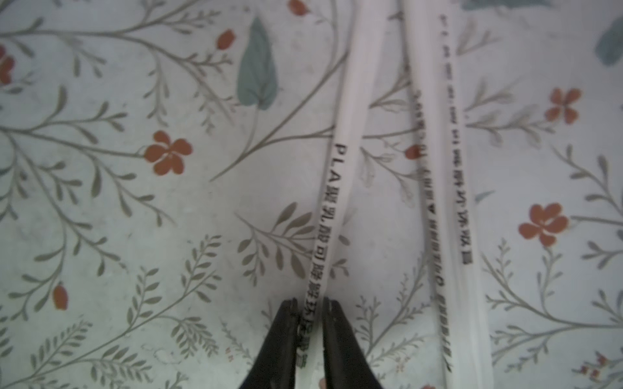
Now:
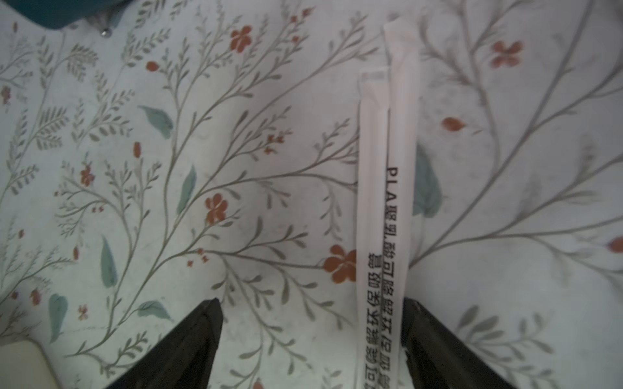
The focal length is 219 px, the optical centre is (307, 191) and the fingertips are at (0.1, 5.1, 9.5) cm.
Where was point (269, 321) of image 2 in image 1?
[75, 216]
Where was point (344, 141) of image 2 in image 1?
[179, 3]
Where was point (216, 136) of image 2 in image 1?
out of view
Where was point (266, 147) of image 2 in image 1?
out of view
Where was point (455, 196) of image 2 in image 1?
[290, 89]
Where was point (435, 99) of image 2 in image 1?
out of view
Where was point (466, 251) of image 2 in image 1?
[293, 149]
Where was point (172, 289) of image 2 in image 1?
out of view
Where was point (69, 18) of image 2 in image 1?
out of view
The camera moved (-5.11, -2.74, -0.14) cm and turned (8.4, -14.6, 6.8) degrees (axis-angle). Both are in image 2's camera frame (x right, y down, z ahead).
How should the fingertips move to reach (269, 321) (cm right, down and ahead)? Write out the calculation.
Match in image 1: (75, 216)
Lens distortion: small
Without the rotation = (75, 216) rotated by (-8.4, 14.6, -6.8) degrees = (170, 261)
Parallax in x = 170 - 269 = -99 px
Pixels from centre = 170 - 307 = -137 px
Depth = (focal length * move right - pixels from centre * move ahead) / parallax = (219 * (-5.11) - (-137) * (-0.14)) / (-99) = (-1119.09 - 19.18) / (-99) = -1138.27 / (-99) = 11.5 cm
Right of the camera ~ -2.0 cm
Down from the camera ~ 6.4 cm
From the fingertips = (right, down, depth) - fingertips = (-2.0, 6.4, 11.5) - (0.1, 5.1, 9.5) = (-2.1, 1.3, 2.0) cm
Is that point where the fingertips would close? no
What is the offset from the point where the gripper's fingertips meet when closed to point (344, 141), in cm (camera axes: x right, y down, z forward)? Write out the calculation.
Match in image 1: (179, 3)
Lens distortion: small
Without the rotation = (179, 3) rotated by (-8.4, 14.6, -6.8) degrees = (238, 78)
Parallax in x = 238 - 344 = -106 px
Pixels from centre = 238 - 307 = -69 px
Depth = (focal length * move right - pixels from centre * move ahead) / parallax = (219 * (-5.11) - (-69) * (-0.14)) / (-106) = (-1119.09 - 9.66) / (-106) = -1128.75 / (-106) = 10.6 cm
Right of the camera = (x - centre x) * depth / focal length = (344 - 307) * 10.6 / 219 = 1.8 cm
Down from the camera = (y - centre y) * depth / focal length = (141 - 191) * 10.6 / 219 = -2.4 cm
From the fingertips = (right, down, depth) - fingertips = (1.8, -2.4, 10.6) - (0.1, 5.1, 9.5) = (1.7, -7.5, 1.1) cm
Is that point where the fingertips would close? no
